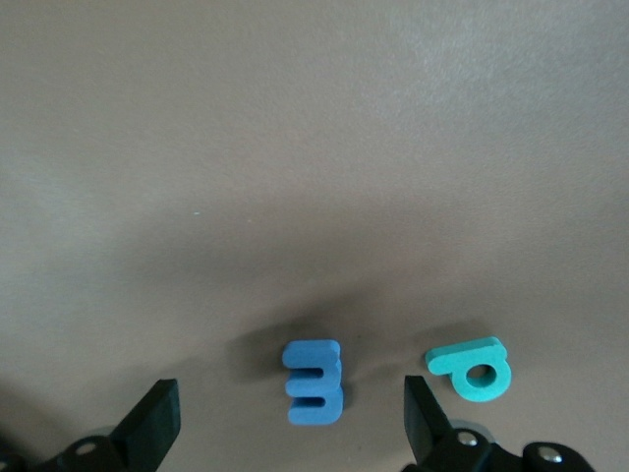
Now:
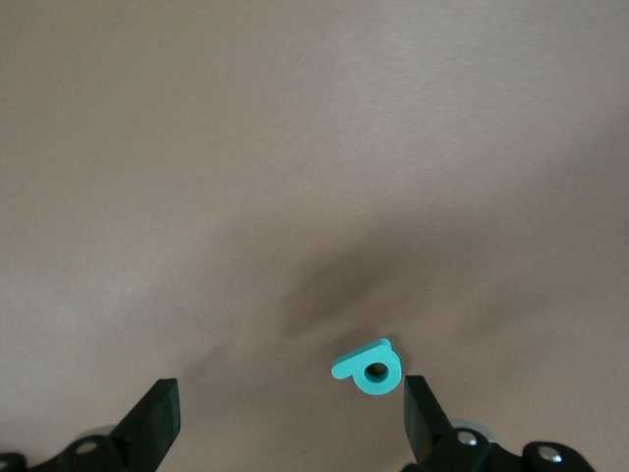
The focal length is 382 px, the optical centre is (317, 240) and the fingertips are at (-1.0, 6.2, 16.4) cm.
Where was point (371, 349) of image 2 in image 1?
[481, 348]
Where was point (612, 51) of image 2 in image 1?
out of view
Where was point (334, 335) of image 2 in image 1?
[431, 323]
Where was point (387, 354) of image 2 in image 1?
[500, 357]
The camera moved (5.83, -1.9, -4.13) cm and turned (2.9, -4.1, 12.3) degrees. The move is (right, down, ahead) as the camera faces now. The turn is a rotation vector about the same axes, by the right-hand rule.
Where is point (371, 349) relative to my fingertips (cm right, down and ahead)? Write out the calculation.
In image 1: (481, 348)
Lens distortion: small
Without the rotation = (481, 348) rotated by (-2.9, 4.1, -12.3) degrees = (540, 331)
Shift in x = 540 − 371 = 169 px
Pixels from centre = 540 − 317 = 223 px
Depth = (focal length × move right − pixels from centre × move ahead) ÷ shift = (382 × 5.83 − 223 × (-4.13)) ÷ 169 = (2227.06 − (-920.99)) ÷ 169 = 3148.05 ÷ 169 = 18.6 cm
Right of the camera = (x − centre x) × depth ÷ focal length = (371 − 317) × 18.6 ÷ 382 = 2.6 cm
Down from the camera = (y − centre y) × depth ÷ focal length = (349 − 240) × 18.6 ÷ 382 = 5.3 cm
Offset = (right, down, depth) − fingertips = (2.6, 5.3, 18.6) − (-1.0, 6.2, 16.4) = (3.6, -0.9, 2.2) cm
Between the fingers? no
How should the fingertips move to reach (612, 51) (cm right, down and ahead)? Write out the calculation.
In image 1: out of view, so can't triangulate
Depth ≈ 15.7 cm
Right of the camera = (x − centre x) × depth ÷ focal length = (612 − 317) × 15.7 ÷ 382 = 12.1 cm
Down from the camera = (y − centre y) × depth ÷ focal length = (51 − 240) × 15.7 ÷ 382 = -7.8 cm
Offset = (right, down, depth) − fingertips = (12.1, -7.8, 15.7) − (-1.0, 6.2, 16.4) = (13.1, -14.0, -0.7) cm
Between the fingers? no
